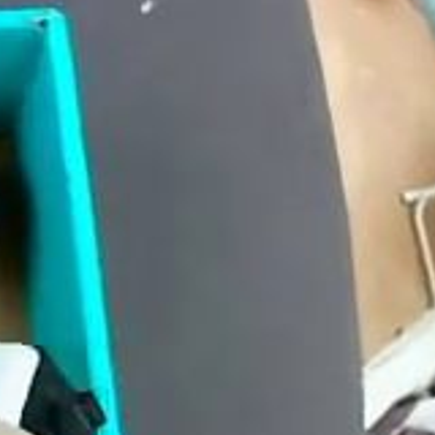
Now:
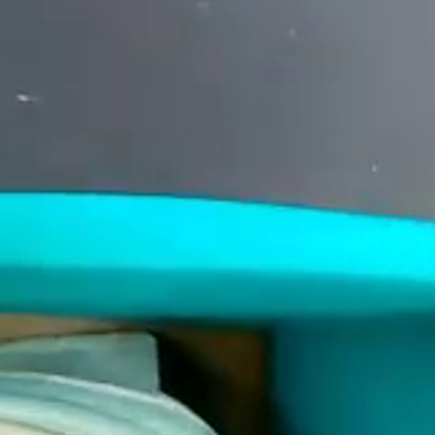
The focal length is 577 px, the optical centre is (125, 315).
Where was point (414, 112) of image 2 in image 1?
[109, 8]
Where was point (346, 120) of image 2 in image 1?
hidden
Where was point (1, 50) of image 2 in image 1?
out of view
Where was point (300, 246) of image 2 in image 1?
out of view
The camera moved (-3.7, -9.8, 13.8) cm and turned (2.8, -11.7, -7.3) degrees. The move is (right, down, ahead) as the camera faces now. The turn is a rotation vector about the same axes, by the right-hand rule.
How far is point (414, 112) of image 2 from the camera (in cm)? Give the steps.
Same point in image 1: (109, 8)
Lens distortion: too large to triangulate
Depth ≈ 21.1 cm
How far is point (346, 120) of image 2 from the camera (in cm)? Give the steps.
Same point in image 1: hidden, so can't triangulate
Depth ≈ 20.8 cm
